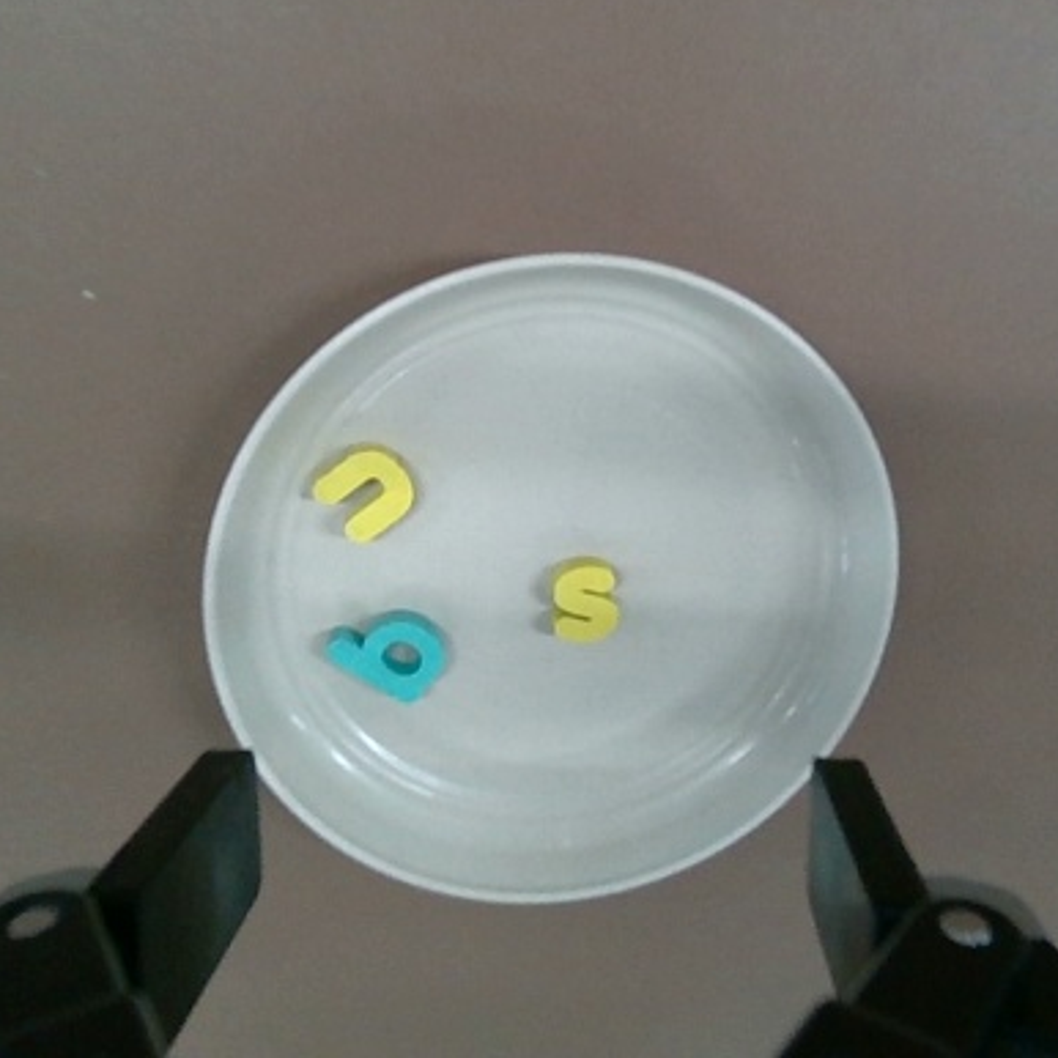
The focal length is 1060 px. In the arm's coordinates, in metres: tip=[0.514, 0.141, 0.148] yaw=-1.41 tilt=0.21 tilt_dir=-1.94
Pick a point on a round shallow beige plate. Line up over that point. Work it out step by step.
Round shallow beige plate: pixel (555, 842)
Where the gripper would land: (475, 496)
Error right in the image ≈ 0.020 m
Error up in the image ≈ -0.116 m
Image right, in the arm's axes = (cos(yaw), sin(yaw)) = (cos(-1.41), sin(-1.41)) = (0.160, -0.987)
Image up, in the arm's axes = (-sin(yaw), cos(yaw)) = (0.987, 0.160)
Move = error right * image right + error up * image up = 0.020 * (0.160, -0.987) + (-0.116) * (0.987, 0.160) = (-0.111, -0.038) m
Goal = tip + move = (0.514, 0.141) + (-0.111, -0.038) = (0.403, 0.103) m
Distance to move = sqrt((-0.111)^2 + (-0.038)^2) = 0.117 m
Lined up before moving (within 0.02 m)? 0.117 >= 0.02, so no
